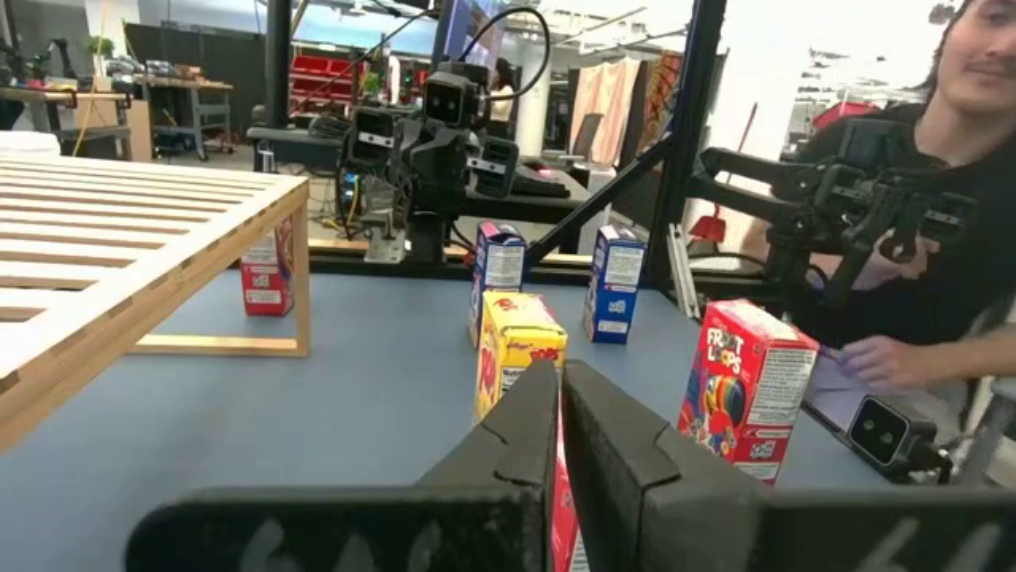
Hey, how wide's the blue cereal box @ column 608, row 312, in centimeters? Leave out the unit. 5.4
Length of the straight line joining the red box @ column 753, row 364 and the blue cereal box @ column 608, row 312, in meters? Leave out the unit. 0.263
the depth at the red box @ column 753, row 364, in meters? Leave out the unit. 0.343
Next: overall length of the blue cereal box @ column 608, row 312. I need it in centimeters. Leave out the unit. 13.4
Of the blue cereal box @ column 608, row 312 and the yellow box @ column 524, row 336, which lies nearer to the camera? yellow box
